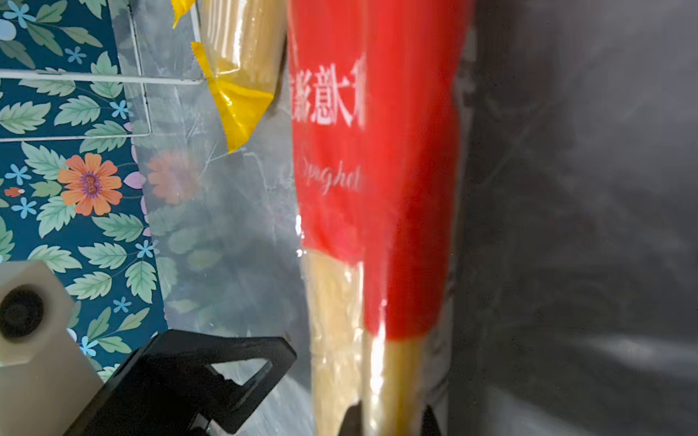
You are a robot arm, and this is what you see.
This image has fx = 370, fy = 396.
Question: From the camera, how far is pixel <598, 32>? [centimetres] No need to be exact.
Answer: About 7 centimetres from the camera.

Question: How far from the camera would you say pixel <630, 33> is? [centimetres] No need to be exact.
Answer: That's 6 centimetres.

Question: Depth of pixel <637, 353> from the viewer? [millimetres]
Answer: Roughly 72 millimetres.

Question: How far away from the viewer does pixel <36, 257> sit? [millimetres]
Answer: It's 684 millimetres away.

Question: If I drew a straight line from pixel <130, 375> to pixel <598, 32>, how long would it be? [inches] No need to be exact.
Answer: I get 9 inches.

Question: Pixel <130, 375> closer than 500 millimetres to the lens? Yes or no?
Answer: Yes

